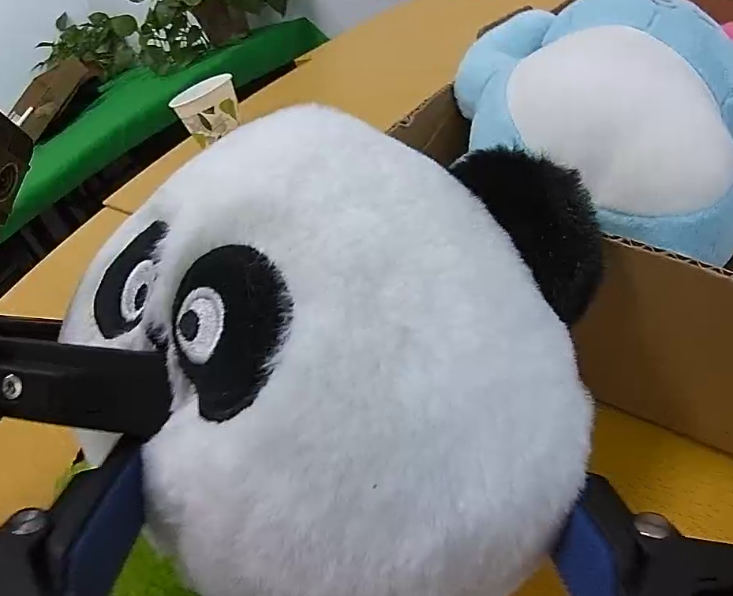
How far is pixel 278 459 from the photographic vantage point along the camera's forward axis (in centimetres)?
7.9

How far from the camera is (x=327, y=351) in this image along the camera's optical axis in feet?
0.272

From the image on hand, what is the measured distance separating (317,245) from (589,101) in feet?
0.383

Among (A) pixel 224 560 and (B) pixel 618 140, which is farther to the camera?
(B) pixel 618 140

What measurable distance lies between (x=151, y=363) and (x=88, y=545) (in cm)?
4.1

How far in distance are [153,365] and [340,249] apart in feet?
0.150

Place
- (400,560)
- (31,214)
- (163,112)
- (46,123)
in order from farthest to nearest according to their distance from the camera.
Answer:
(46,123)
(163,112)
(31,214)
(400,560)

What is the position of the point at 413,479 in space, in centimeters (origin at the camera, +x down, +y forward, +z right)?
(3.0, 7.7, 0.8)

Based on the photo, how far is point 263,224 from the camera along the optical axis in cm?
9.5

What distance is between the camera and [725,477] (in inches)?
5.07

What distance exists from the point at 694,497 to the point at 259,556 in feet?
0.475

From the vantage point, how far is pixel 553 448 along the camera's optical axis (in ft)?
0.273

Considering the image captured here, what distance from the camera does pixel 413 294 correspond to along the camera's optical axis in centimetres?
8.7

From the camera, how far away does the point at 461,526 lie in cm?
7.6

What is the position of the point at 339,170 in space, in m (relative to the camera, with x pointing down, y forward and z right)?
(-0.026, 0.097, -0.005)

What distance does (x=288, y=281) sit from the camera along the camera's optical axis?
90 mm

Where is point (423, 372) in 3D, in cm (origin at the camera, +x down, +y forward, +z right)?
(1.3, 8.1, 1.0)

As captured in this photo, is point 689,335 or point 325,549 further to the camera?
point 689,335

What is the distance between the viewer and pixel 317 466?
0.255ft

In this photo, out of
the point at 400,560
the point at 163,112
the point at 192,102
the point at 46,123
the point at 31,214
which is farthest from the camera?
the point at 46,123

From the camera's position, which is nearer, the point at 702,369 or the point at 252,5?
the point at 702,369

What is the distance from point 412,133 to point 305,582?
0.189 metres
